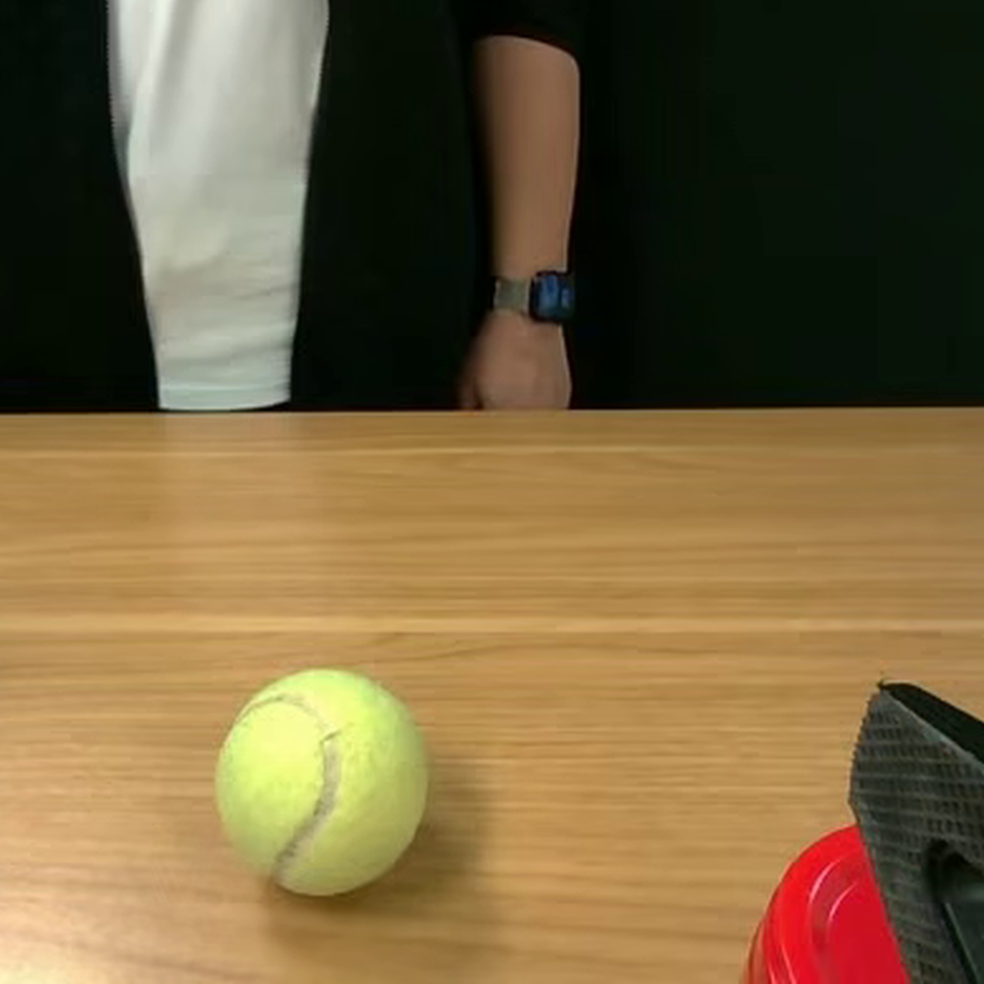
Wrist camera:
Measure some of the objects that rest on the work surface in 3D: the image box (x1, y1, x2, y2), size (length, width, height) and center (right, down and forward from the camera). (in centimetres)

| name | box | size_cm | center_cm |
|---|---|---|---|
| yellow tennis ball | [215, 670, 427, 895] | [6.0, 3.8, 6.5] | [-5.0, 9.6, 30.3] |

